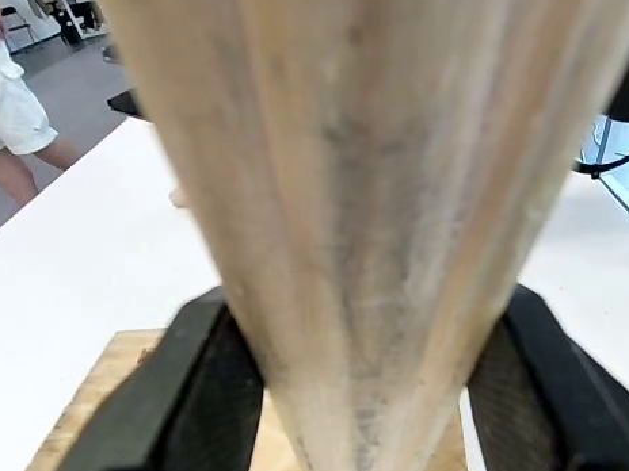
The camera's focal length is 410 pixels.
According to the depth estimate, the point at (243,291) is 6.4 centimeters from the camera.
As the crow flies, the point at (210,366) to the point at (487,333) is 4.5 centimeters.
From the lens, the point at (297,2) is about 4.0 centimeters away.
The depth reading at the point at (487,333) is 6.7 centimeters.
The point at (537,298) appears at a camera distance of 6.6 centimeters.
